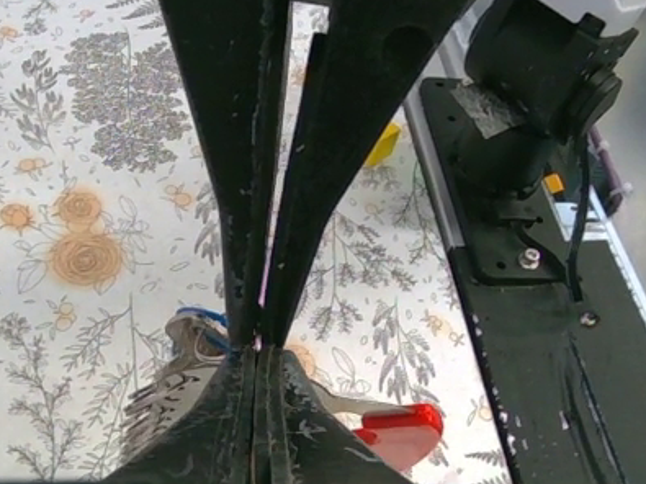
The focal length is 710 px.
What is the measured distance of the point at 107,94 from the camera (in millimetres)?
517

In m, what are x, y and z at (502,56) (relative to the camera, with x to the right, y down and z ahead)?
(0.106, -0.110, 0.430)

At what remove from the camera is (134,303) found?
409 millimetres

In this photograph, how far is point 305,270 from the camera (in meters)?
0.14

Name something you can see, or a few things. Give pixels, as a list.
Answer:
- keys (200, 316)

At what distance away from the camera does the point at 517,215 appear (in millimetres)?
496

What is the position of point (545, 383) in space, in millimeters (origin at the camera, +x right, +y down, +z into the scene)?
(133, 85, 428)

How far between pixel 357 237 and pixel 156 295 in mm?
140

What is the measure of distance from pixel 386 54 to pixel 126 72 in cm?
46.9

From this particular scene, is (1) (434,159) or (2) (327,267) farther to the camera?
(1) (434,159)

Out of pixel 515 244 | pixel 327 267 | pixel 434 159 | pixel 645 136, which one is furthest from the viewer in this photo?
pixel 645 136

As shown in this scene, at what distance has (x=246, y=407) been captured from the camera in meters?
0.10

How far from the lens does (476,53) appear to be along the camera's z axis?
44.2 cm

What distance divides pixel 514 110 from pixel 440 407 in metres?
0.19

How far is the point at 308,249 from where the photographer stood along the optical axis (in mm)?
131

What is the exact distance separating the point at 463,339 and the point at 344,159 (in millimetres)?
341

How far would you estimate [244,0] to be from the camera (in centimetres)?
9.9

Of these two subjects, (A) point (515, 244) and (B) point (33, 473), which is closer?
(B) point (33, 473)
